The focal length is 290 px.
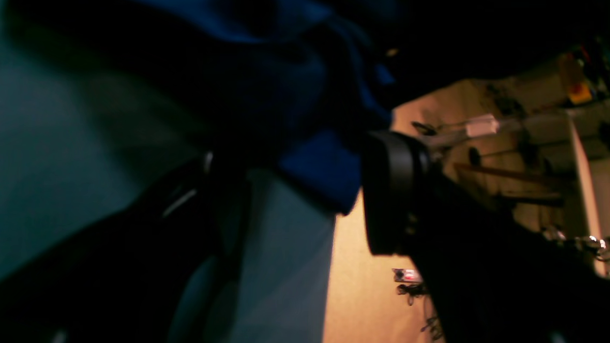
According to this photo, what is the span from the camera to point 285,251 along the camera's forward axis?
0.142m

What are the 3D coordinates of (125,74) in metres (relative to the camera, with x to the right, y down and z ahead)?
(-0.064, -0.035, 0.105)

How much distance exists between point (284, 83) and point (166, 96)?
0.170 feet

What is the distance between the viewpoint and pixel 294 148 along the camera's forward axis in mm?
150

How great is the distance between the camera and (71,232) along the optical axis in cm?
8.9

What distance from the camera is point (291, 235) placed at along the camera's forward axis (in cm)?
14.6

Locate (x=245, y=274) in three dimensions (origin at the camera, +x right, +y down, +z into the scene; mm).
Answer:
(-26, 44, 126)

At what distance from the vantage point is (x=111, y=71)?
103 millimetres

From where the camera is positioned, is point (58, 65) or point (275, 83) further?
point (275, 83)

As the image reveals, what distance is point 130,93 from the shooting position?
0.347 feet

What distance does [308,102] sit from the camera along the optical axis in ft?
0.494

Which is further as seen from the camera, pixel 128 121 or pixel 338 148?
pixel 338 148

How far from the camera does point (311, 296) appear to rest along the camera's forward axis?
0.149 metres

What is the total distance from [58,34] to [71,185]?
49 millimetres

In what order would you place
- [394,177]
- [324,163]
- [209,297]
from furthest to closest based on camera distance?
[324,163], [209,297], [394,177]

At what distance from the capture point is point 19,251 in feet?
0.263

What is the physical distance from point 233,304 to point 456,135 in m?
2.133

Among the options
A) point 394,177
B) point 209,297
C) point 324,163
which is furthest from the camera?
point 324,163

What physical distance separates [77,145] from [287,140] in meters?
0.083

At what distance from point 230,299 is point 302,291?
0.132 ft

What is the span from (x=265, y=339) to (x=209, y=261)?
0.147ft

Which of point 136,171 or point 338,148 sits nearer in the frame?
point 136,171

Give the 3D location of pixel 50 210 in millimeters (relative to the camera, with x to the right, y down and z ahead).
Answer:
(-75, 12, 86)
